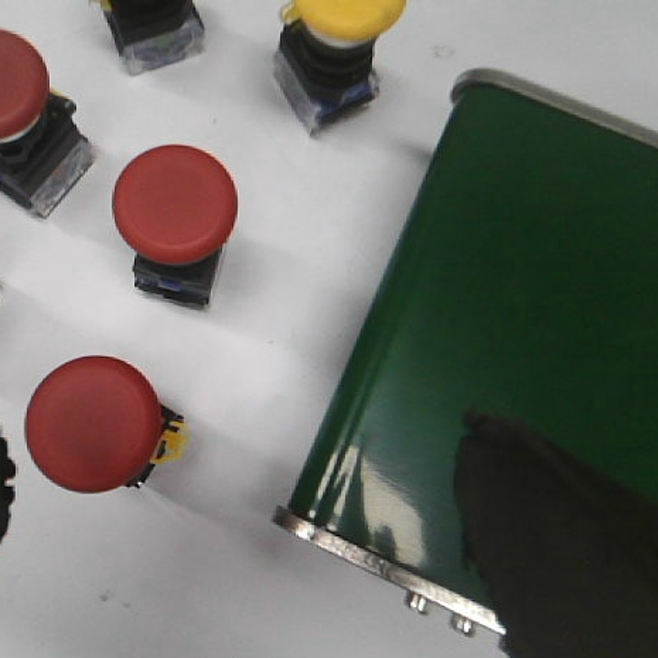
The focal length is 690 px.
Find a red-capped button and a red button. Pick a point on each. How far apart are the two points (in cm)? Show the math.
Red-capped button: at (176, 194), depth ≈ 21.0 cm
Red button: at (94, 413), depth ≈ 19.7 cm
Difference in the image plane ≈ 6.8 cm
Depth difference = 21.0 - 19.7 = 1.3 cm
Straight-line distance = sqrt(difference in the image plane^2 + depth difference^2) = sqrt(6.8^2 + 1.3^2) = 6.9 cm
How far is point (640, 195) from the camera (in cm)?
21.8
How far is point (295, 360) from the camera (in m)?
0.275
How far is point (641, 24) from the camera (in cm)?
30.7
